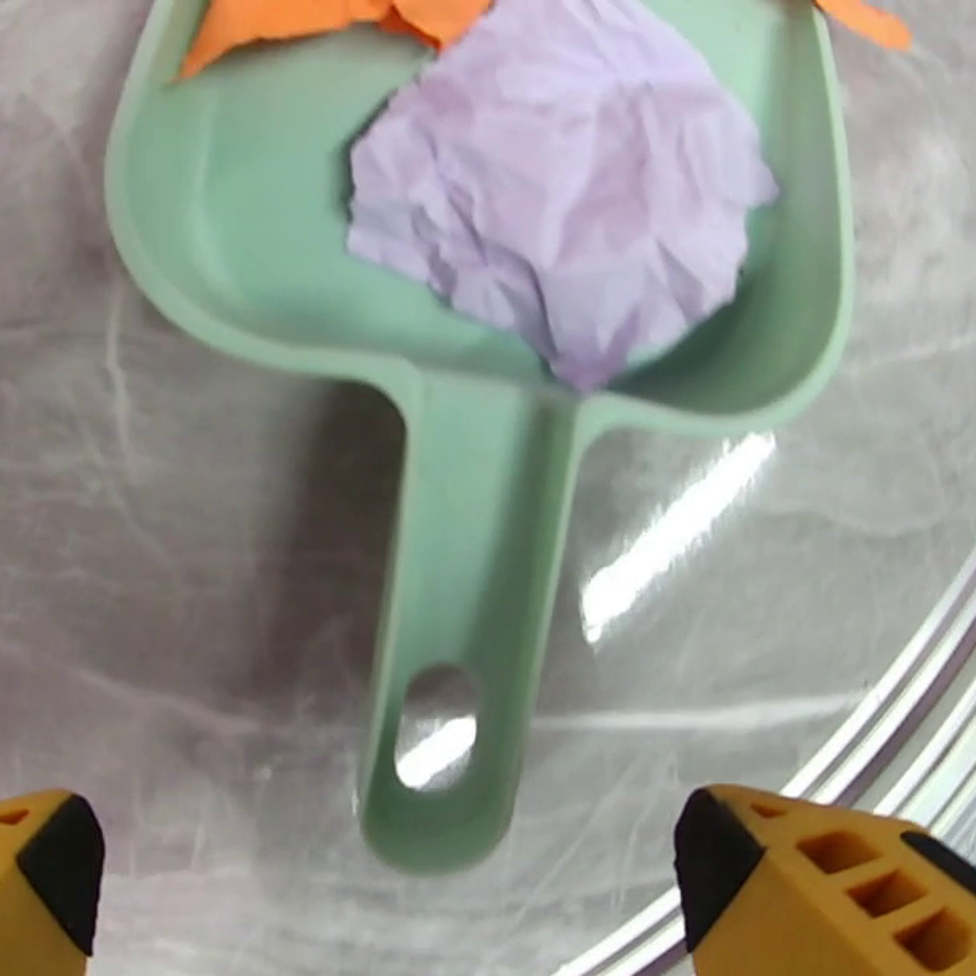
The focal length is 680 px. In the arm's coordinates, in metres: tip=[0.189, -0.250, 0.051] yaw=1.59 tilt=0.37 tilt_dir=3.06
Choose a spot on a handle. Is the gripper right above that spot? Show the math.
Handle: pixel (493, 451)
Where the gripper would land: (395, 707)
Offset right in the image ≈ 0.014 m
Offset up in the image ≈ 0.055 m
Image right, in the arm's axes = (cos(yaw), sin(yaw)) = (cos(1.59), sin(1.59)) = (-0.019, 1.000)
Image up, in the arm's axes = (-sin(yaw), cos(yaw)) = (-1.000, -0.019)
Move = offset right × image right + offset up × image up = 0.014 × (-0.019, 1.000) + 0.055 × (-1.000, -0.019) = (-0.055, 0.013) m
Goal = tip + move = (0.189, -0.250) + (-0.055, 0.013) = (0.134, -0.237) m
Distance to move = √((-0.055)² + 0.013²) = 0.057 m
Lined up (within 0.02 m)? 0.057 ≥ 0.02, so no
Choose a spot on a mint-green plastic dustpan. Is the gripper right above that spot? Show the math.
Mint-green plastic dustpan: pixel (225, 161)
Where the gripper would land: (395, 707)
Offset right in the image ≈ -0.036 m
Offset up in the image ≈ 0.114 m
Image right, in the arm's axes = (cos(yaw), sin(yaw)) = (cos(1.59), sin(1.59)) = (-0.019, 1.000)
Image up, in the arm's axes = (-sin(yaw), cos(yaw)) = (-1.000, -0.019)
Move = offset right × image right + offset up × image up = -0.036 × (-0.019, 1.000) + 0.114 × (-1.000, -0.019) = (-0.113, -0.038) m
Goal = tip + move = (0.189, -0.250) + (-0.113, -0.038) = (0.076, -0.288) m
Distance to move = √((-0.113)² + (-0.038)²) = 0.119 m
Lined up (within 0.02 m)? 0.119 ≥ 0.02, so no
